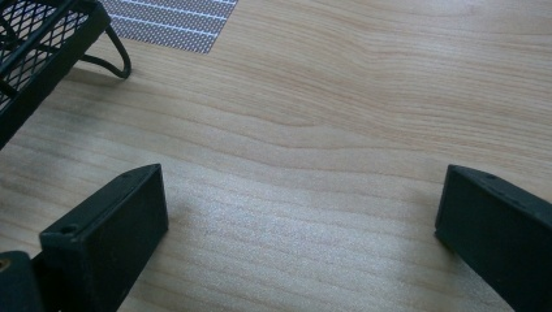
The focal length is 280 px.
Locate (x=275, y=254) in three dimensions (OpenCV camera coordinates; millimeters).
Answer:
(0, 32, 93)

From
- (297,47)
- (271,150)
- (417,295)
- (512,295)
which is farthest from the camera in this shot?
(297,47)

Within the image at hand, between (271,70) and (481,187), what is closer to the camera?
(481,187)

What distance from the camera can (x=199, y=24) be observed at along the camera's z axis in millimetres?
142

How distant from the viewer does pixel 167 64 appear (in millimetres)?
130

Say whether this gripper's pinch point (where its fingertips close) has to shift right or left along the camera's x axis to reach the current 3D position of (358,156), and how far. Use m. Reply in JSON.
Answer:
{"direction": "right", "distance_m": 0.023}

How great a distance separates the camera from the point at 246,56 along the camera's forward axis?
13.2cm

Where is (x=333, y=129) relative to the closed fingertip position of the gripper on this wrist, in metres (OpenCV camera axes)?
(0.015, -0.017, 0.001)

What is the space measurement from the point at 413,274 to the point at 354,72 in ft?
0.278

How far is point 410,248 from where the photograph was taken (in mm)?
93

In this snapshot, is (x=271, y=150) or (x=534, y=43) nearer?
(x=271, y=150)

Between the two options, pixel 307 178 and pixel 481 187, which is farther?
pixel 307 178

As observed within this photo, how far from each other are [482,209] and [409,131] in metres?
0.050

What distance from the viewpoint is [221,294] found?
3.44 inches

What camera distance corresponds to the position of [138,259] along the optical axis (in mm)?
70

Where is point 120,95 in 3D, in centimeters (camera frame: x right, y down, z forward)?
(-6.7, -2.6, 12.2)

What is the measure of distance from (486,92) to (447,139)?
0.108 feet

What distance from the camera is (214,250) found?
9.3cm

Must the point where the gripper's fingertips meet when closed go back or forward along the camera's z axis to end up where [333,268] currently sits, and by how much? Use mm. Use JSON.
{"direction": "back", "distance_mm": 22}

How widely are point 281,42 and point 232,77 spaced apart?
0.102 feet

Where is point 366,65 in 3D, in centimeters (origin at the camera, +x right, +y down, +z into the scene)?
(4.2, -4.1, 12.9)

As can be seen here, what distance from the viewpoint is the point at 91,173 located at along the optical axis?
0.348ft

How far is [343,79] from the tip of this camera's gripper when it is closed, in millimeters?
47

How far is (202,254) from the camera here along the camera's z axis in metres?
0.093

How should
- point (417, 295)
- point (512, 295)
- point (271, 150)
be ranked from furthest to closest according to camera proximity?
point (271, 150) > point (417, 295) > point (512, 295)

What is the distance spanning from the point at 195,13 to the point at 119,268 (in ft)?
0.423
